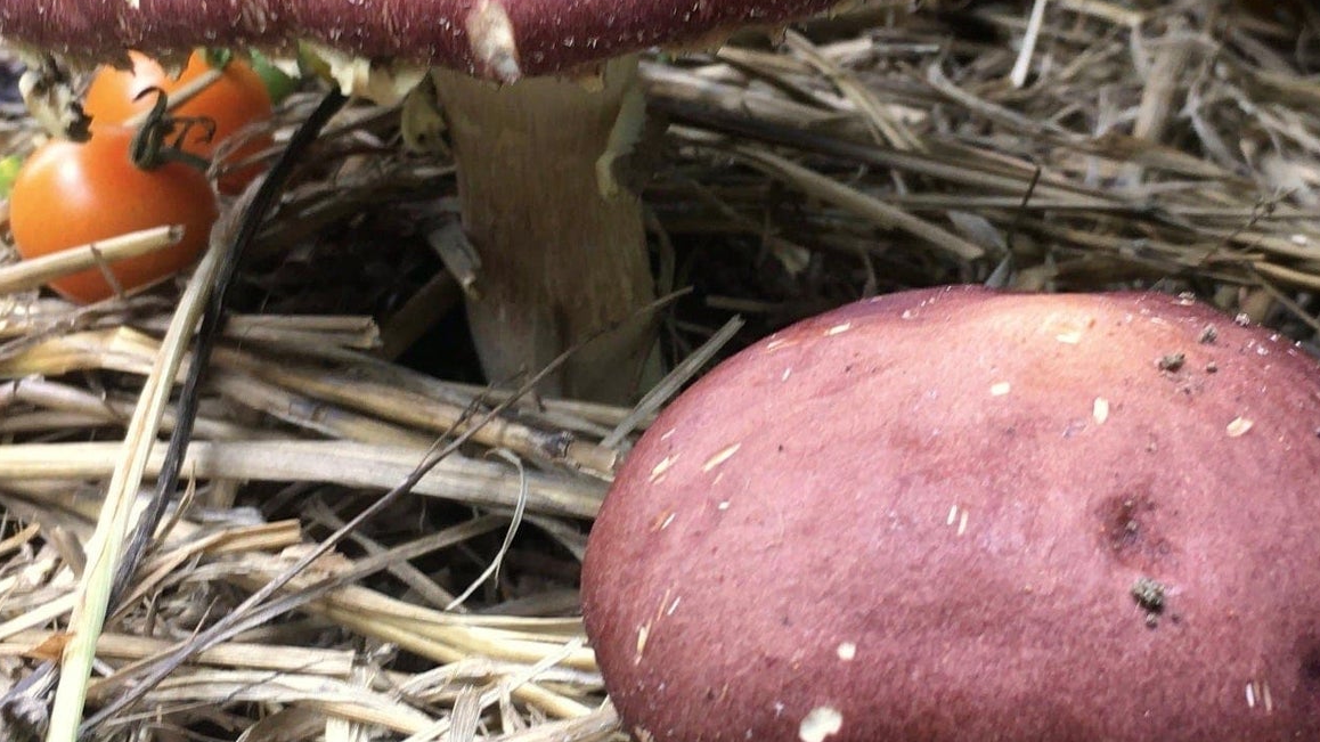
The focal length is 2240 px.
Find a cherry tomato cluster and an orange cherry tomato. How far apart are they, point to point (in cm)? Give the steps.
Cherry tomato cluster: pixel (141, 170), depth ~ 32.1 cm
Orange cherry tomato: pixel (107, 211), depth ~ 31.9 cm
Difference across the image ~ 0.7 cm
Depth difference = 32.1 - 31.9 = 0.2 cm
Straight-line distance = sqrt(difference across the image**2 + depth difference**2) = sqrt(0.7**2 + 0.2**2) = 0.7 cm
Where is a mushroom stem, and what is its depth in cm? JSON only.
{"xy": [552, 230], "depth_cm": 31.6}
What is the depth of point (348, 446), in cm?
29.5
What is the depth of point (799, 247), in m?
0.331
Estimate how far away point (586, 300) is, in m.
0.320
